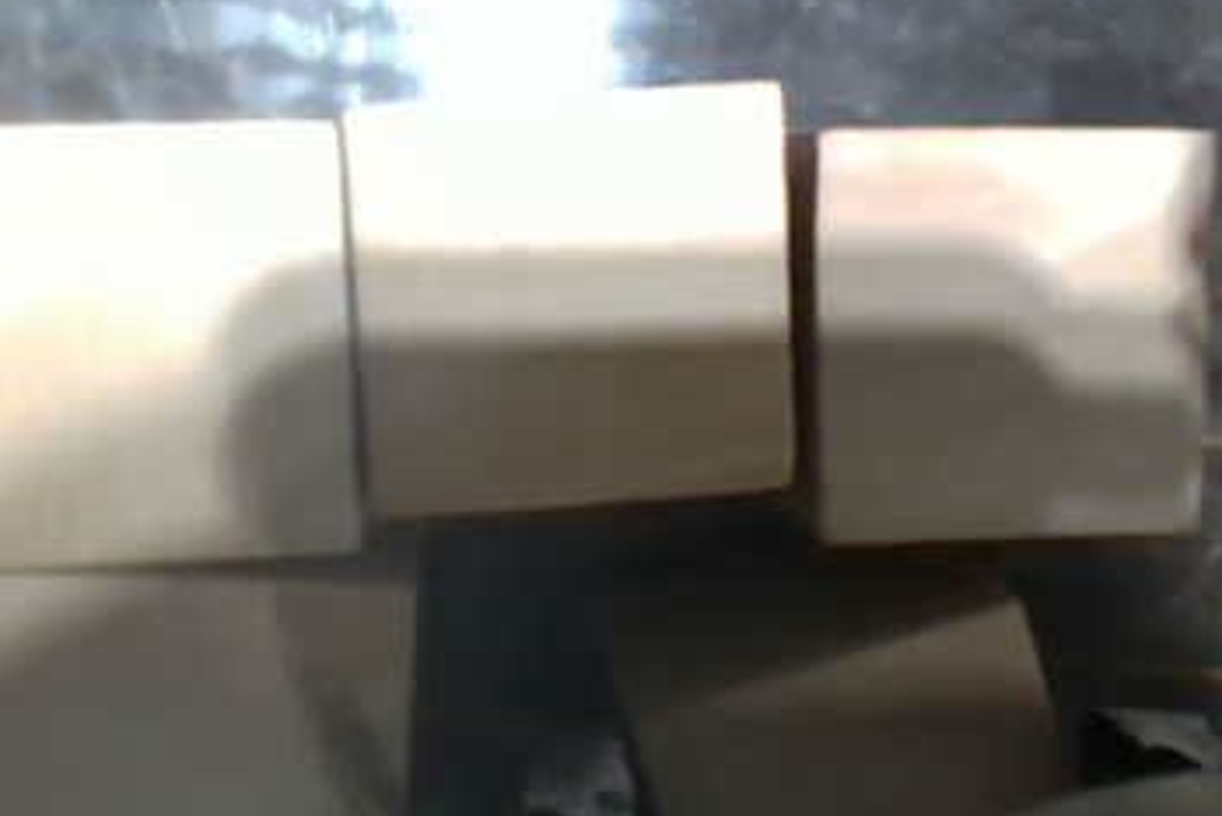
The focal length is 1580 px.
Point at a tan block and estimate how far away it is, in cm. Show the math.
Location: (1003, 239)
Opposite edges: (1013, 131), (1013, 537)
Apparent size = 537 − 131 = 406 px
True size ≈ 4.8 cm
Distance = focal length × true size ÷ apparent size = 1580 × 4.8 ÷ 406 = 18.7 cm
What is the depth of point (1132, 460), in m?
0.190
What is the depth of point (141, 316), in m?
0.178
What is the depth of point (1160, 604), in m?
0.246
